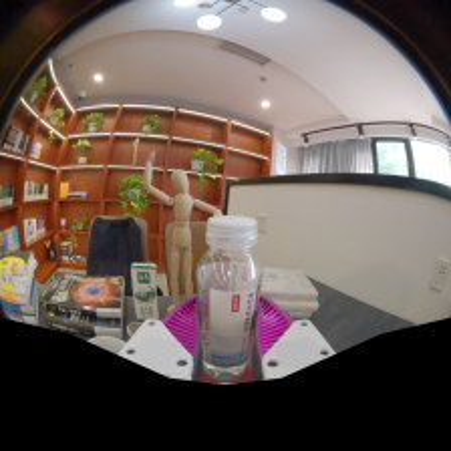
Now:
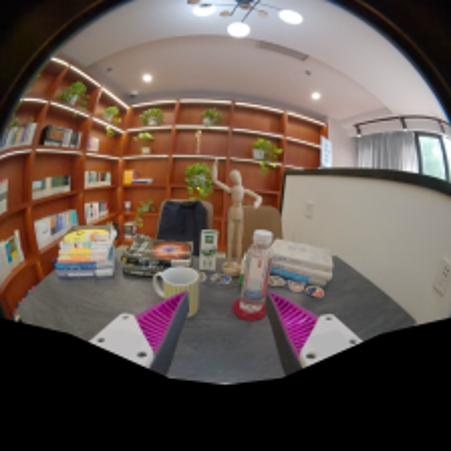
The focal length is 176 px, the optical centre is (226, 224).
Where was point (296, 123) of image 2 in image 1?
[240, 133]
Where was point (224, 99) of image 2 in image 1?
[168, 105]
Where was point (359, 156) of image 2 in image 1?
[304, 164]
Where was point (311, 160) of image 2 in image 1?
[252, 170]
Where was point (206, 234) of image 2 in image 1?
[139, 270]
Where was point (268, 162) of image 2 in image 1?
[208, 173]
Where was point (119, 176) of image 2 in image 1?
[56, 188]
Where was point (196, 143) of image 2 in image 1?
[133, 153]
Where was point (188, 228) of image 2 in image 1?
[120, 252]
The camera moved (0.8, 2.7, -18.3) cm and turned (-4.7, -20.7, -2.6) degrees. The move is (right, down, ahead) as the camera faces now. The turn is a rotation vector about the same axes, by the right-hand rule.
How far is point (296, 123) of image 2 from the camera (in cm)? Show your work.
Match in image 1: (240, 133)
Lens distortion: too large to triangulate
Estimated depth ≈ 231.5 cm
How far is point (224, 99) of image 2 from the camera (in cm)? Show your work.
Match in image 1: (168, 105)
Lens distortion: too large to triangulate
Estimated depth ≈ 203.3 cm
